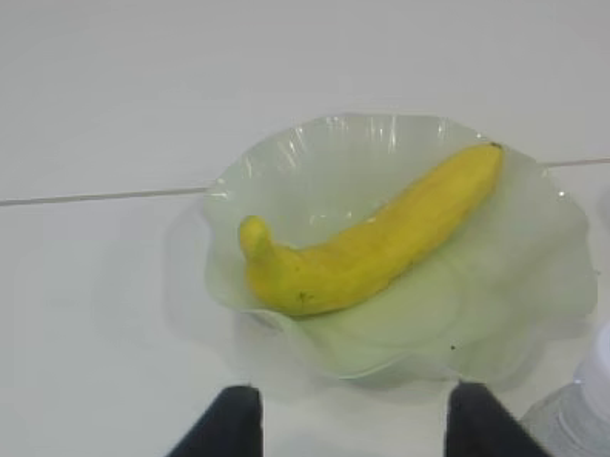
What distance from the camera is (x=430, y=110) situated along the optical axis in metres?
0.61

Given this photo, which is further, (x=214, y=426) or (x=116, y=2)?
(x=116, y=2)

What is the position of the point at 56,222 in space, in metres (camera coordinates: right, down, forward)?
(-0.159, -0.004, 0.496)

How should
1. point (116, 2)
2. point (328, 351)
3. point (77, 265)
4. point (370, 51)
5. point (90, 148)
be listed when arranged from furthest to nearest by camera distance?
point (116, 2) → point (370, 51) → point (90, 148) → point (77, 265) → point (328, 351)

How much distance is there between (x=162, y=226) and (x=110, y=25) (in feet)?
0.91

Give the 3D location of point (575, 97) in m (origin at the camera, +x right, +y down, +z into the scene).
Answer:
(0.226, -0.109, 0.626)

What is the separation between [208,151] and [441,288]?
0.678 feet

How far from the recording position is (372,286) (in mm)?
434

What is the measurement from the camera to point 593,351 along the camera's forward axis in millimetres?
200

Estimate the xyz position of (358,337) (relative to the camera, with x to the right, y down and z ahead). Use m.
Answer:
(0.030, 0.062, 0.426)

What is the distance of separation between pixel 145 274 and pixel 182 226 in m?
0.05

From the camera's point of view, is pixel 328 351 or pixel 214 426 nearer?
pixel 214 426

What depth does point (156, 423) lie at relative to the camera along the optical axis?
38.6cm

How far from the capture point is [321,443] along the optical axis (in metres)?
0.38

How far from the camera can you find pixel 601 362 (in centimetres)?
19.6

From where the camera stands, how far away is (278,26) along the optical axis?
0.70 meters

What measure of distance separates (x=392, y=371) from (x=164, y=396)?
0.393 ft

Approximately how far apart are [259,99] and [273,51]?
0.08 m

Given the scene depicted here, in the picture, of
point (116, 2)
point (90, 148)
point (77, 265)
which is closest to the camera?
point (77, 265)

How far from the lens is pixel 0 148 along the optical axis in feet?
1.81

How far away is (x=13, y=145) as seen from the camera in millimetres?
556

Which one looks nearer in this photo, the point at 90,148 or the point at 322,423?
the point at 322,423
